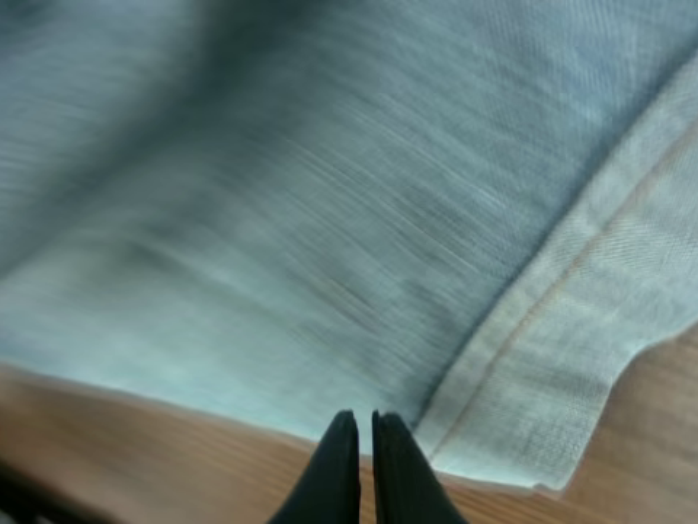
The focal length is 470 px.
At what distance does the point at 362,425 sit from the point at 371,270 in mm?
62

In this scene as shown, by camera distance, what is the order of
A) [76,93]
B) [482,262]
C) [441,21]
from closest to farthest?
[441,21] < [482,262] < [76,93]

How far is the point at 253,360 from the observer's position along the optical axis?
6.47 inches

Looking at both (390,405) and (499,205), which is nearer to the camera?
(499,205)

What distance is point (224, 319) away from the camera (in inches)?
6.26

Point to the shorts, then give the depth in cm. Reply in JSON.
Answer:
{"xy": [278, 189], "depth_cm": 12.3}

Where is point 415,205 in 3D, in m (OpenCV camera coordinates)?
(0.016, -0.013, 0.109)

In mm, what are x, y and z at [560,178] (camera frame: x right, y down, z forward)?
(42, -17, 92)

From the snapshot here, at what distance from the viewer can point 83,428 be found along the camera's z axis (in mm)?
264

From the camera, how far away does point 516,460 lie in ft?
0.441

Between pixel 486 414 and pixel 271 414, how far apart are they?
84 mm

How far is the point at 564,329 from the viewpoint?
0.348 feet

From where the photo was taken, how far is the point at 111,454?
26.9 centimetres

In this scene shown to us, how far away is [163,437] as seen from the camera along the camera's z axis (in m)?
0.227

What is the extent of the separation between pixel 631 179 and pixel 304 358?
106 mm

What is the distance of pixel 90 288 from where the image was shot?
7.18 inches

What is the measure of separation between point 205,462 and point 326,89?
188 mm
